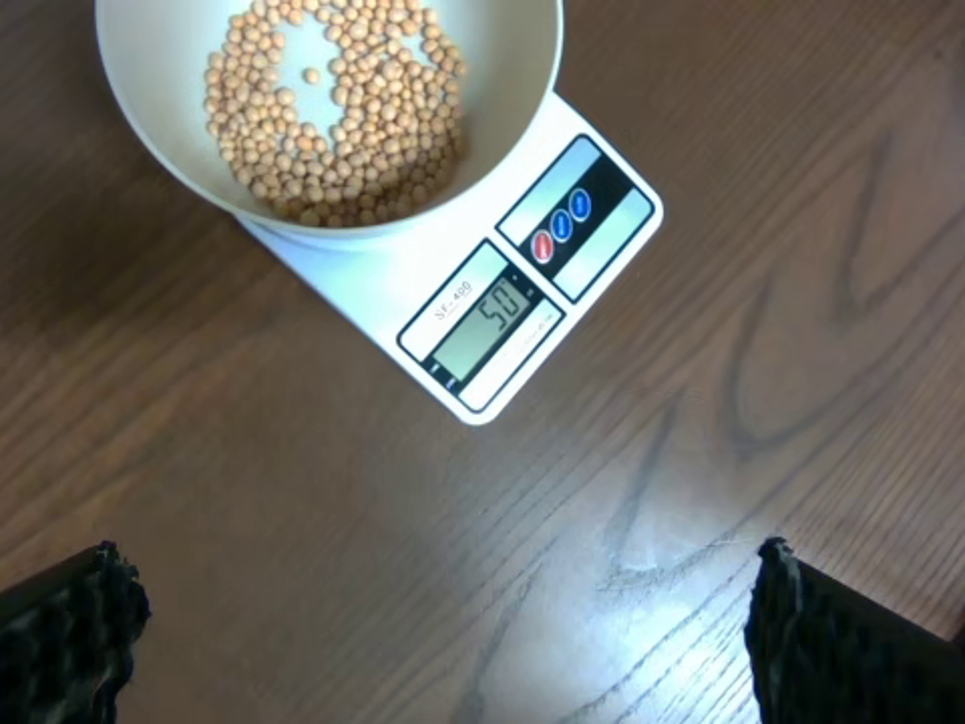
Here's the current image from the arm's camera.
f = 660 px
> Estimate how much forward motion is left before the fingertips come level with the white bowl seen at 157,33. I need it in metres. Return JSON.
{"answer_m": 0.210}
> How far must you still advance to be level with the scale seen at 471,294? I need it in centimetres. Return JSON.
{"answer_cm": 22.6}
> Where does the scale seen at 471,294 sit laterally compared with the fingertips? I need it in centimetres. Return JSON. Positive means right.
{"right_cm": 1.0}
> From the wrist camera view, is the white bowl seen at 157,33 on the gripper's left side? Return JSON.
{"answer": true}
